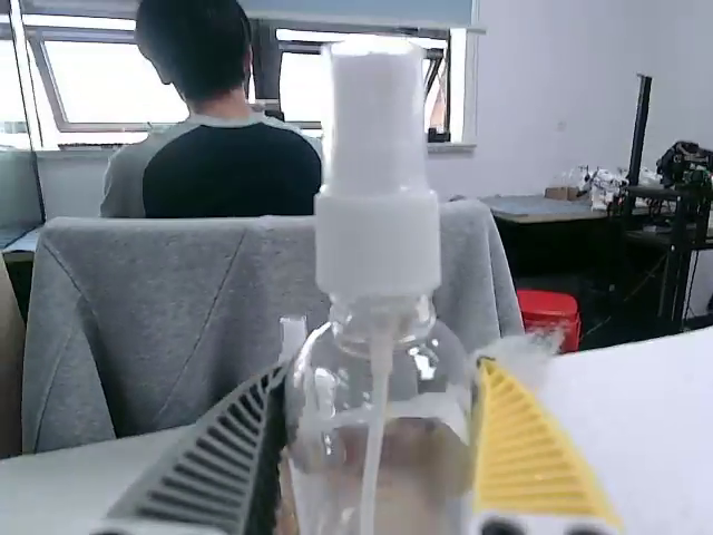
Q1. How far from the camera would you say point <682, 47> is?
A1. 8.4 ft

Q2. What margin of depth does point <399, 20> have over point <333, 147>?
A2. 7.2 ft

Q3. How far away from the viewer does point <80, 78> sit?
A3. 7.2 ft

Q4. How much distance separates the camera from point <67, 120>?
A4. 7.3 ft

